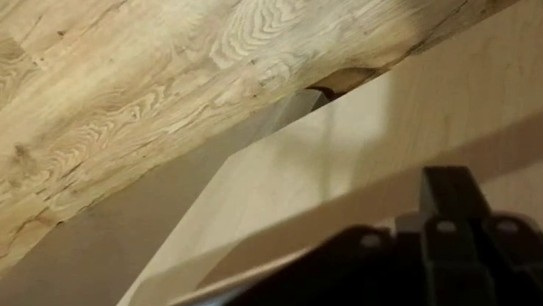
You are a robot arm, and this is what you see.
Q1. Compute the depth of point (68,12) in camera coordinates.
[1] 181.3 centimetres [2] 333.1 centimetres [3] 612.0 centimetres [4] 98.7 centimetres
A1. [4] 98.7 centimetres

Q2. Determine whether point (63,87) is positioned at a distance of less than 50 centimetres from the camera.
[1] No [2] Yes
A2. [1] No

Q3. Give the depth of point (129,79) relative to the camera.
[1] 1055.3 centimetres [2] 485.0 centimetres [3] 102.4 centimetres [4] 222.9 centimetres
A3. [3] 102.4 centimetres

Q4. Looking at this photo, is point (451,15) farther from the camera than point (65,59)?
[1] No [2] Yes
A4. [1] No

Q5. So how far away from us is point (174,43) in this picture?
[1] 53.7 centimetres [2] 293.6 centimetres [3] 94.6 centimetres [4] 166.7 centimetres
A5. [3] 94.6 centimetres

Q6. Tell me the distance from the camera to point (117,98).
[1] 106.0 centimetres [2] 163.2 centimetres
A6. [1] 106.0 centimetres

Q7. I want to know how far point (117,98) is from point (65,59).
[1] 17.5 centimetres [2] 11.5 centimetres
A7. [2] 11.5 centimetres

